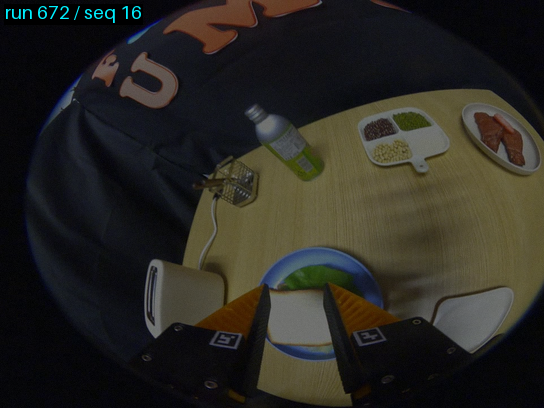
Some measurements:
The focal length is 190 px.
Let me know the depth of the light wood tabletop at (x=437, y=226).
roughly 17.1 centimeters
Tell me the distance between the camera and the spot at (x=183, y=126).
roughly 69.5 centimeters
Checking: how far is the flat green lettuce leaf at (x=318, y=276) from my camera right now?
roughly 23.4 centimeters
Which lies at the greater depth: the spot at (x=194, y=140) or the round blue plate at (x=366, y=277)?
the spot at (x=194, y=140)
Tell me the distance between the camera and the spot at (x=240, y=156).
roughly 89.8 centimeters
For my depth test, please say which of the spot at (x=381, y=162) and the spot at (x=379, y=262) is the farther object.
the spot at (x=381, y=162)
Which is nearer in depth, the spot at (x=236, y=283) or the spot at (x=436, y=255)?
the spot at (x=436, y=255)
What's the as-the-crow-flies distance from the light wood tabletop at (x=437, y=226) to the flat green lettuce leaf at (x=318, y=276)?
roughly 18.6 centimeters
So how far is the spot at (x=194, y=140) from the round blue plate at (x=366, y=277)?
roughly 93.5 centimeters
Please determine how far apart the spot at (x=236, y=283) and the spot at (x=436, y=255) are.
roughly 37.4 centimeters
